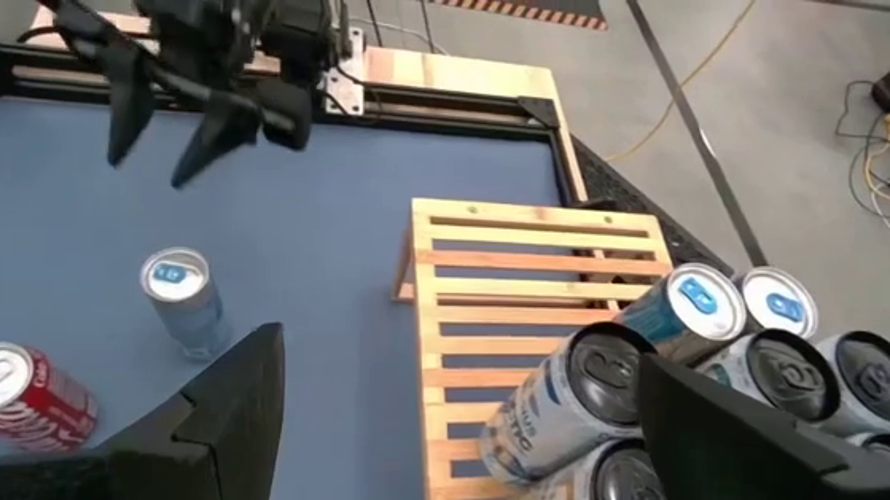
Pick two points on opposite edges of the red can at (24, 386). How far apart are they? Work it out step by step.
Real span ≈ 6.5 cm
Endpoints: (3, 437), (39, 352)
Apparent span = √((39 - 3)² + (437 - 352)²) = 92 px
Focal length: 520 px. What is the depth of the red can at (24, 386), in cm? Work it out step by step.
Distance = focal length × real span / apparent span = 520 × 6.5 / 92 = 36.7 cm
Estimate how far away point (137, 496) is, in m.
0.045
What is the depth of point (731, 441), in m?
0.075
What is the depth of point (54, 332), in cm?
49.7
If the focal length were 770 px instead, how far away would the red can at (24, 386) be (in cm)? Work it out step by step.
Distance = focal length × real span / apparent span = 770 × 6.5 / 92 = 54.4 cm
